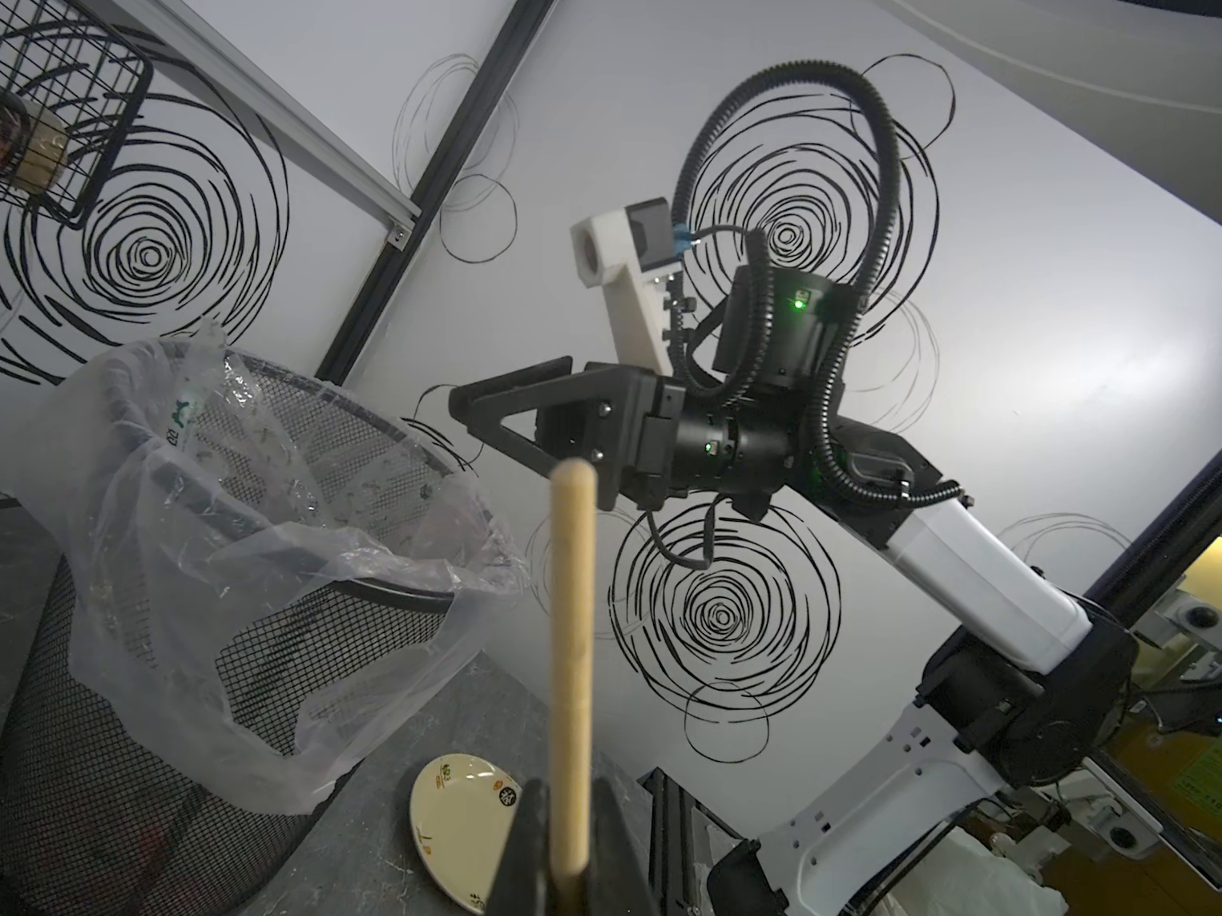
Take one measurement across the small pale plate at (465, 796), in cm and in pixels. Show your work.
Real size ≈ 12.5 cm
Edges: (437, 884), (477, 758)
Size in pixels = √((477 − 437)² + (884 − 758)²) = 132 px
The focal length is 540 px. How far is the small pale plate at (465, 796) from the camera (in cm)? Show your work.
Distance from the camera = focal length × real size / size in pixels = 540 × 12.5 / 132 = 51.1 cm
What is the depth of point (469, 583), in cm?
26.5
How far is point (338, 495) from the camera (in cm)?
41.8
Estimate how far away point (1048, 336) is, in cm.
65.7
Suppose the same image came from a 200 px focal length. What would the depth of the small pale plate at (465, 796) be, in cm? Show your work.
Distance from the camera = focal length × real size / size in pixels = 200 × 12.5 / 132 = 18.9 cm
